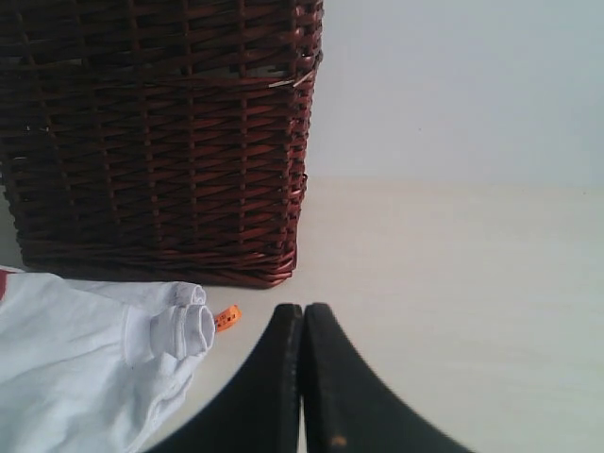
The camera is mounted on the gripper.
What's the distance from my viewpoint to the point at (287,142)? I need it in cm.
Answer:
38.4
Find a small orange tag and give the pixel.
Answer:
(227,318)
